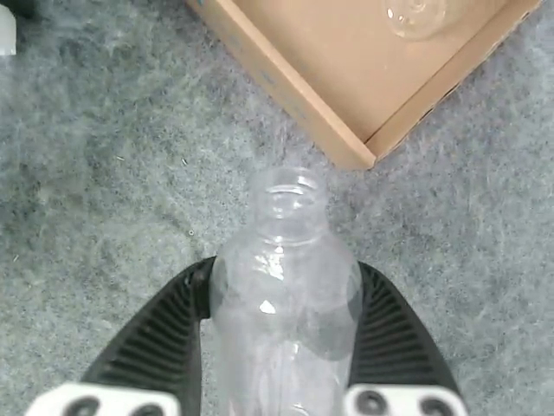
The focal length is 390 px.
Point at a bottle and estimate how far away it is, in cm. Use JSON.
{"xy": [268, 295], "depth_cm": 11.6}
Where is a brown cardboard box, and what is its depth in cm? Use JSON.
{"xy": [357, 84], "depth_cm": 22.9}
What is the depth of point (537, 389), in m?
0.262
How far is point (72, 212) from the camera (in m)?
0.212
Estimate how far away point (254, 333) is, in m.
0.116
